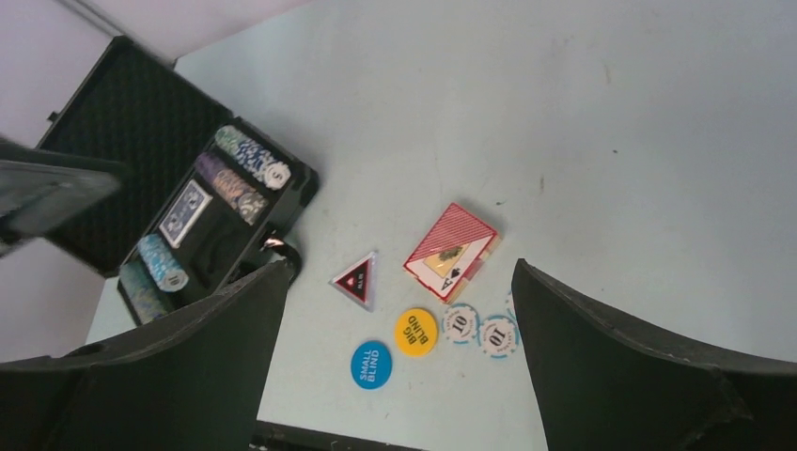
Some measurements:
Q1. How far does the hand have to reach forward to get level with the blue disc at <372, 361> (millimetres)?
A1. 82

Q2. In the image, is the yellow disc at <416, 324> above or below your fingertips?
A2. below

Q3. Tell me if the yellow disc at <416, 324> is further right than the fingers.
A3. yes

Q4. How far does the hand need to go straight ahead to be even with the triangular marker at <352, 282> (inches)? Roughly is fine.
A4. 7

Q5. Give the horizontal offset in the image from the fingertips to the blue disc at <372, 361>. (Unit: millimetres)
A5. 30 left

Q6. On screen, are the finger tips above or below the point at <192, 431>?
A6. above

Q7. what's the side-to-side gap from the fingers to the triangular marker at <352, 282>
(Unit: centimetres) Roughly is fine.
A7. 6 left

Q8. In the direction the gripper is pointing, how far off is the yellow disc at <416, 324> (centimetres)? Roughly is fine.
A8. 11

